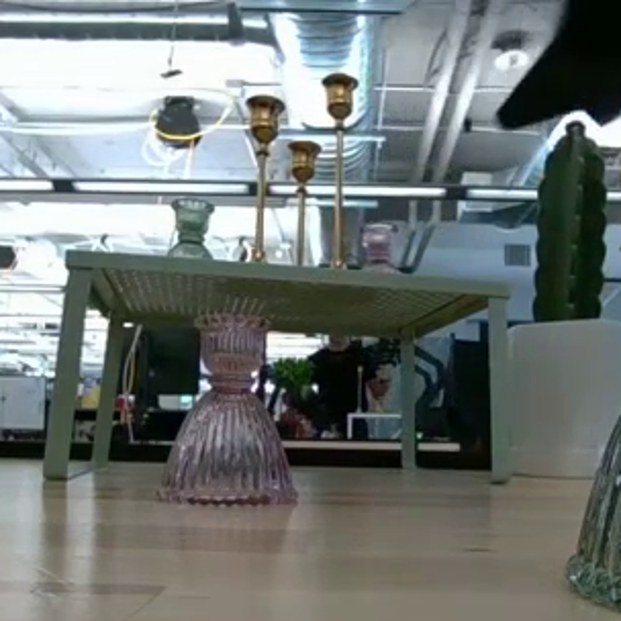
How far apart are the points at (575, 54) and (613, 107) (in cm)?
8.2
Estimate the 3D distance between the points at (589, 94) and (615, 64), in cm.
2.9
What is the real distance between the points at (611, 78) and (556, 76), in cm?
3.0
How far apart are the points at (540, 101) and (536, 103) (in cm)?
0.2
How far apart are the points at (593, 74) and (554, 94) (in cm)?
2.2
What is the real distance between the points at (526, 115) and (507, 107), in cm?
1.2
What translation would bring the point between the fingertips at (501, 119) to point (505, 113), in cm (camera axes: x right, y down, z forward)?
0.1, -0.2, -0.5
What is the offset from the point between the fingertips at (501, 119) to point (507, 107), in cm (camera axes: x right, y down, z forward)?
0.2, -0.5, -0.6
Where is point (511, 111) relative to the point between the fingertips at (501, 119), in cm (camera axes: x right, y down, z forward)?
0.4, -0.2, -0.6
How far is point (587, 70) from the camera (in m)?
0.369
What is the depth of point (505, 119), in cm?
39.0
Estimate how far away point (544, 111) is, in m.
0.388
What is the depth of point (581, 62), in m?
0.374
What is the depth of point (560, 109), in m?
0.395
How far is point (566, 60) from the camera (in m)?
0.375
